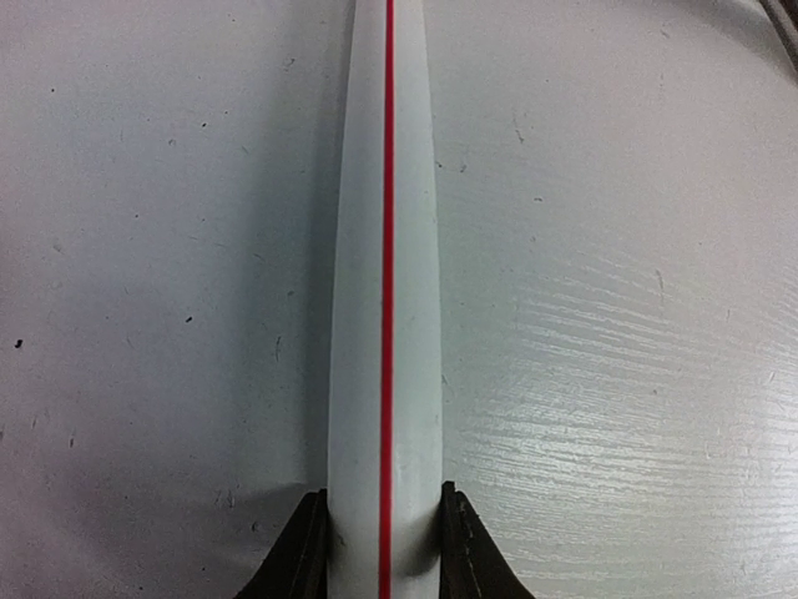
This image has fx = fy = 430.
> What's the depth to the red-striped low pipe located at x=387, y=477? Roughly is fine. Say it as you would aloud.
Nine centimetres
